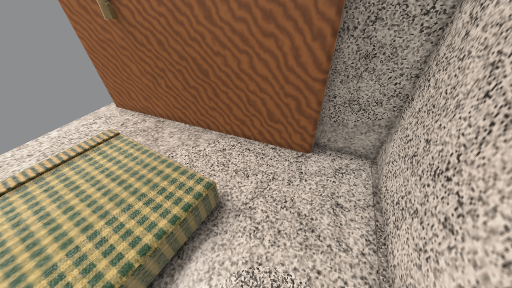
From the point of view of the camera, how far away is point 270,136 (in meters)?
0.789

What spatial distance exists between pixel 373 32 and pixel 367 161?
1.458ft

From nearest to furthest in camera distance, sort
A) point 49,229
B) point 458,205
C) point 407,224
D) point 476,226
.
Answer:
1. point 476,226
2. point 458,205
3. point 407,224
4. point 49,229

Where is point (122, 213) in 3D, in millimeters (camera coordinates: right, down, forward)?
(-332, 173, 464)

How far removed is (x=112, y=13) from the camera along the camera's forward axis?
28.36 inches

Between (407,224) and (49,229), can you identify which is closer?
(407,224)

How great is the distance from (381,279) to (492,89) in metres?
0.419

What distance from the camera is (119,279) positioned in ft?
1.176

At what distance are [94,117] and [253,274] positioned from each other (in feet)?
3.812

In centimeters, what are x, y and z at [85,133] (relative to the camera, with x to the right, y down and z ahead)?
(-83.7, -5.2, 91.6)

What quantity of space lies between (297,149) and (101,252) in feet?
2.163

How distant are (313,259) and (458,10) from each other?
663mm

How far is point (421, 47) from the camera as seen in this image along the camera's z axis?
0.487 metres

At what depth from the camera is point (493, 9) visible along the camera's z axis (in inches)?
12.32

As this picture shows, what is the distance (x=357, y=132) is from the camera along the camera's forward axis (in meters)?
0.692

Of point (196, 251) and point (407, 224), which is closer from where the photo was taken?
point (407, 224)

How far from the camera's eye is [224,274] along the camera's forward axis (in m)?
0.445

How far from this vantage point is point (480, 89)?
0.298 metres

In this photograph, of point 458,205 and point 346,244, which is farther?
point 346,244

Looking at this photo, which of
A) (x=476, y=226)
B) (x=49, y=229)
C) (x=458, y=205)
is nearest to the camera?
(x=476, y=226)

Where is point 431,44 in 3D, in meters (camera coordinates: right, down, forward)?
(0.448, -0.254, 0.476)

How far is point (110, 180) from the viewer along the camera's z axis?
54.8 cm

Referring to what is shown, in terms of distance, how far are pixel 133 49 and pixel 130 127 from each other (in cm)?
37.1
